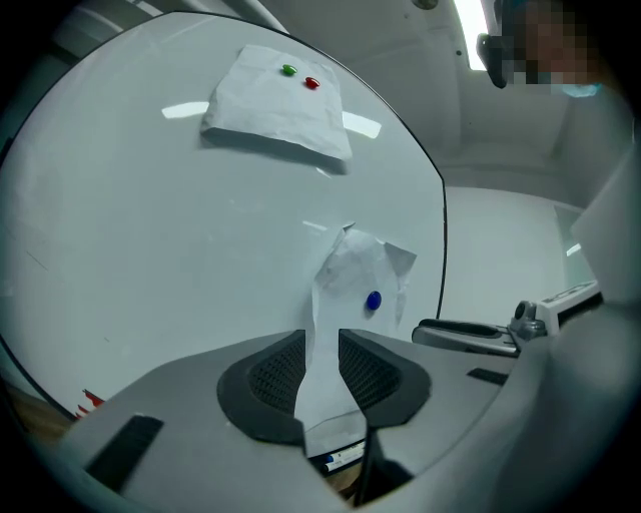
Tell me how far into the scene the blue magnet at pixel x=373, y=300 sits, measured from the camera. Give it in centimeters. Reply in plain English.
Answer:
By my estimate, the blue magnet at pixel x=373, y=300 is 21.4 cm from the camera.
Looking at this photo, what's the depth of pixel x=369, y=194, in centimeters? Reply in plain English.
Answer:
From where the picture was taken, pixel x=369, y=194 is about 23.5 cm away.
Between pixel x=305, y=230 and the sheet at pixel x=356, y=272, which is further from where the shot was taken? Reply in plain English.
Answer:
In this photo, of the sheet at pixel x=356, y=272 and pixel x=305, y=230, the more distant one is the sheet at pixel x=356, y=272.
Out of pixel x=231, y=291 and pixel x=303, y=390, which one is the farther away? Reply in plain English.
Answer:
Between pixel x=231, y=291 and pixel x=303, y=390, the greater distance from the camera belongs to pixel x=303, y=390.
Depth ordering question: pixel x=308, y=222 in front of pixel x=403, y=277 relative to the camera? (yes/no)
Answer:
Yes
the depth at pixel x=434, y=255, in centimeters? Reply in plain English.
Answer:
Pixel x=434, y=255 sits 36.5 cm from the camera.
